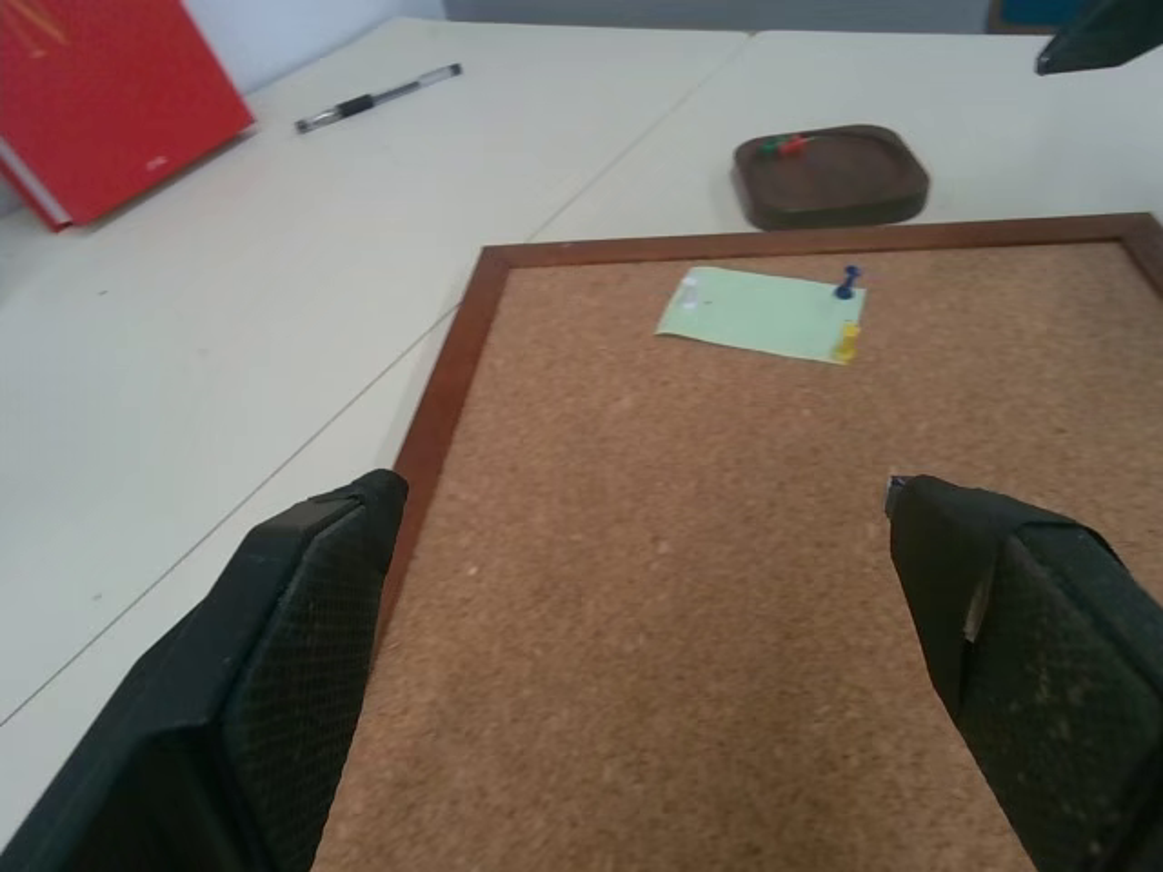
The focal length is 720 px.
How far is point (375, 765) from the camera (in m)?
0.182
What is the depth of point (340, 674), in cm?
7.7
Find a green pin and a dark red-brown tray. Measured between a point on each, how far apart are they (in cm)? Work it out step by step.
Green pin: pixel (773, 146), depth: about 38.4 cm
Dark red-brown tray: pixel (834, 178), depth: about 35.7 cm
Offset in the image plane: about 3.7 cm
Depth offset = 38.4 - 35.7 = 2.7 cm
Straight-line distance = sqrt(offset in the image plane^2 + depth offset^2) = sqrt(3.7^2 + 2.7^2) = 4.6 cm
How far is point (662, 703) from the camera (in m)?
0.183
